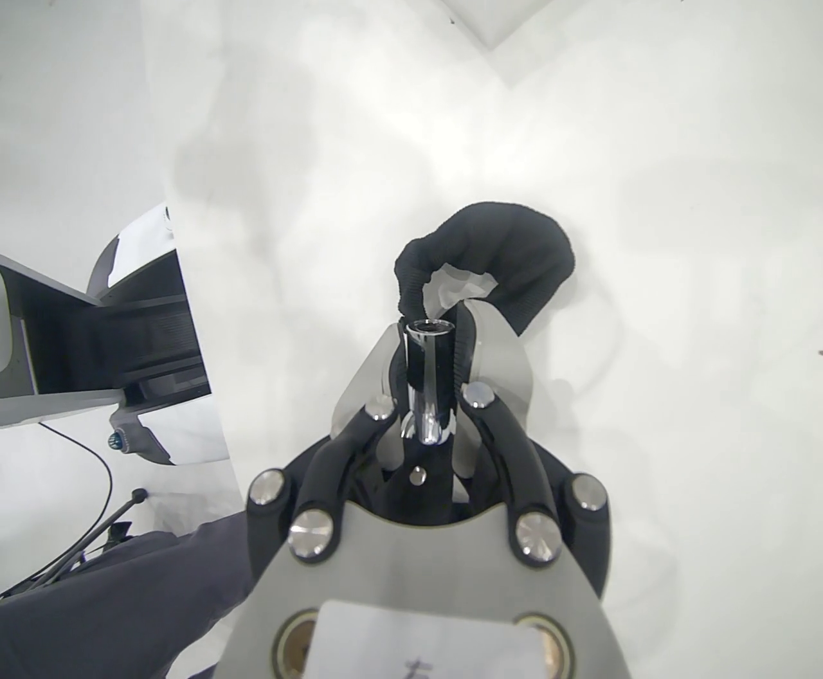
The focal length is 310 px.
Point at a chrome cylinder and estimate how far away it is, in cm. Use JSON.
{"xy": [429, 340], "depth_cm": 10.9}
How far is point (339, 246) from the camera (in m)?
0.173
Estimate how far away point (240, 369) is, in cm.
19.7
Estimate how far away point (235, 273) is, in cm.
19.5
